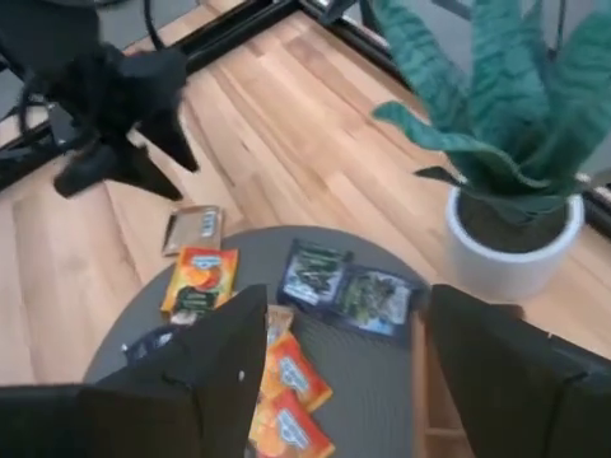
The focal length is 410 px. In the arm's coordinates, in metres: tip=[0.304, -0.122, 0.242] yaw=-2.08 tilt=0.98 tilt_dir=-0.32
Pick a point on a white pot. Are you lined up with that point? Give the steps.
White pot: at (503, 277)
Going straight down, the gripper lands at: (412, 425)
Offset right in the picture ≈ 0.081 m
Offset up in the picture ≈ 0.100 m
Picture right, in the arm's axes = (cos(yaw), sin(yaw)) = (cos(-2.08), sin(-2.08)) = (-0.487, -0.873)
Picture up, in the arm's axes = (-sin(yaw), cos(yaw)) = (0.873, -0.487)
Move = offset right * picture right + offset up * picture up = 0.081 * (-0.487, -0.873) + 0.100 * (0.873, -0.487) = (0.048, -0.119) m
Target = tip + move = (0.304, -0.122) + (0.048, -0.119) = (0.352, -0.241) m
Length of the move = sqrt(0.048^2 + (-0.119)^2) = 0.128 m
Lined up (within 0.02 m)? 0.128 >= 0.02, so no
